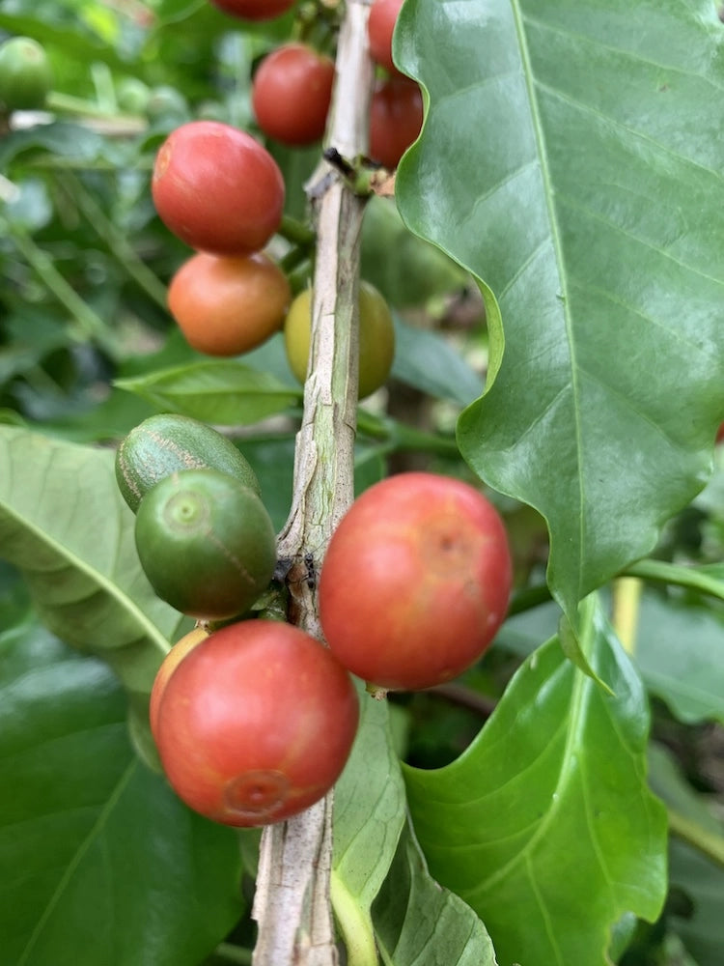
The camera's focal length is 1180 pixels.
Can I get the width of the ripe red berry at (415, 581)?

1.4 cm

Would you say the green coffee cherry at (205, 544) is wider than 2.9 cm? Return a boolean.

false

Check which of the glossy green leaf at (215, 392) and the ripe red berry at (415, 581) is farther from the camera.

the glossy green leaf

Report the point-to-point distance between the ripe red berry at (415, 581) and the green coffee cherry at (205, 544).

1.6 cm

